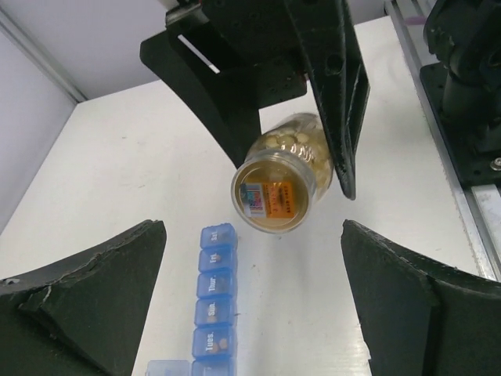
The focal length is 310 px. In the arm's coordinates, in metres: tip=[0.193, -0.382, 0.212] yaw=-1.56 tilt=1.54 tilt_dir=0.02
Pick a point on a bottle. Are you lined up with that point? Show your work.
Bottle: at (284, 175)
Going straight down, the gripper lands at: (320, 325)
Offset right in the image ~ 0.022 m, ignoring height (the point only appears left of the landing spot because of the viewpoint)
Offset up in the image ~ 0.013 m
Image right, in the arm's axes = (cos(yaw), sin(yaw)) = (cos(-1.56), sin(-1.56)) = (0.011, -1.000)
Image up, in the arm's axes = (-sin(yaw), cos(yaw)) = (1.000, 0.011)
Move = offset right * image right + offset up * image up = 0.022 * (0.011, -1.000) + 0.013 * (1.000, 0.011) = (0.013, -0.022) m
New position = tip + move = (0.193, -0.382) + (0.013, -0.022) = (0.206, -0.404) m
Length of the move = sqrt(0.013**2 + (-0.022)**2) = 0.026 m
Lined up (within 0.02 m)? 0.026 >= 0.02, so no
